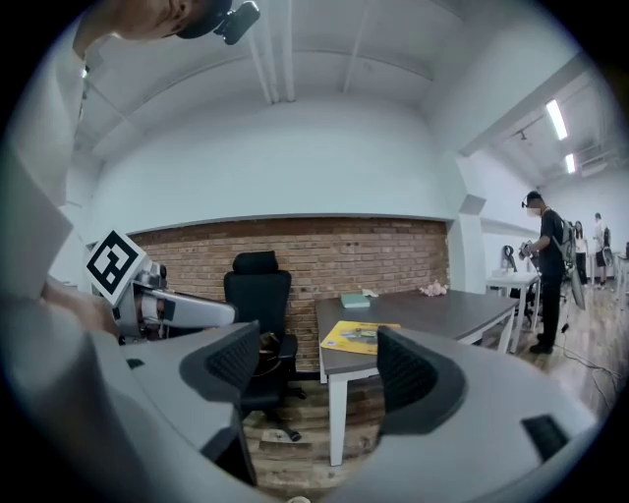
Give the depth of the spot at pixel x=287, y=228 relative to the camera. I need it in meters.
The spot at pixel x=287, y=228 lies at roughly 1.210 m from the camera.
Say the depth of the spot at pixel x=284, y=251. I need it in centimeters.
Measured from the camera, the spot at pixel x=284, y=251 is 119.1 cm away.
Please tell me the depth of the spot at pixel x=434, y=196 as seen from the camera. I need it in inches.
Seen from the camera, the spot at pixel x=434, y=196 lies at a depth of 47.3 in.
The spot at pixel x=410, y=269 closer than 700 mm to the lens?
No.
